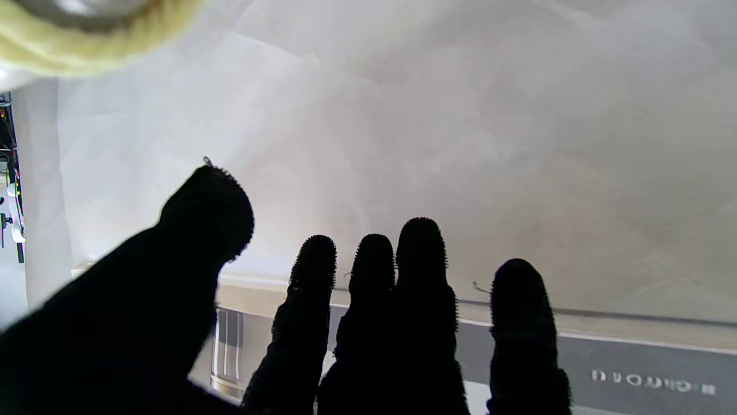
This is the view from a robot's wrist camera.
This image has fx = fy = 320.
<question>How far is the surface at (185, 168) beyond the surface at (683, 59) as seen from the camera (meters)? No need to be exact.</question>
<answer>The additional distance from the camera to the surface at (185, 168), beyond the surface at (683, 59), is 0.24 m.</answer>
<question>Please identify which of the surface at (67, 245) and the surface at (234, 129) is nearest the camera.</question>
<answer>Of the surface at (234, 129) and the surface at (67, 245), the one nearer the lens is the surface at (234, 129).</answer>
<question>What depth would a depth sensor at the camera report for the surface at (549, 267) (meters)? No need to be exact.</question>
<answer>The camera is separated from the surface at (549, 267) by 0.18 m.</answer>
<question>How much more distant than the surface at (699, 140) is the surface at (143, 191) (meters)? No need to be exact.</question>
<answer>The depth of the surface at (143, 191) exceeds that of the surface at (699, 140) by 0.29 m.</answer>
